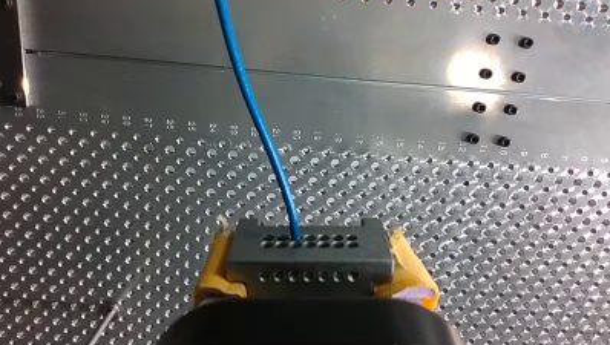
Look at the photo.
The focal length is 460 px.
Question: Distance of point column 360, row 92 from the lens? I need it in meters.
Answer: Looks like 0.429 m.

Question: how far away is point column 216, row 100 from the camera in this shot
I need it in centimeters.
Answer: Around 42.9 cm.

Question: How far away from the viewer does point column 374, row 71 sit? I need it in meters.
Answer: About 0.424 m.

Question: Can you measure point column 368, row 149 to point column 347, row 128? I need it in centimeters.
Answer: They're about 3.0 cm apart.

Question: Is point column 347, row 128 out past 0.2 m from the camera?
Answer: yep

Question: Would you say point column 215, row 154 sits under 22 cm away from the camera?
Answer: nope

